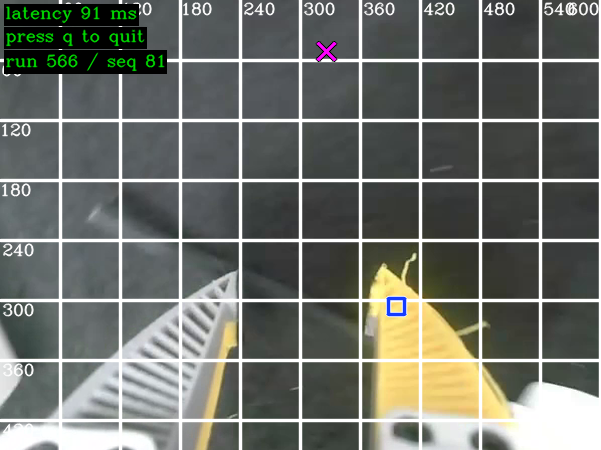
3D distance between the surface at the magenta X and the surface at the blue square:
0.069 m.
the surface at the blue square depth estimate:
0.113 m.
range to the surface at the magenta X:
0.123 m.
